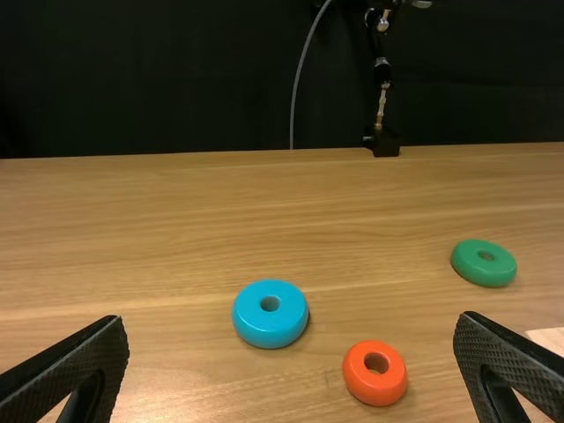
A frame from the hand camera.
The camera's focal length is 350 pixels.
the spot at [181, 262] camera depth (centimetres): 34.6
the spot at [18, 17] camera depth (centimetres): 54.5
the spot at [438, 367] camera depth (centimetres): 25.1
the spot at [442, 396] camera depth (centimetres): 23.3
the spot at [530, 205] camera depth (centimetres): 46.6
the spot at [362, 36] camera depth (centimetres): 63.0
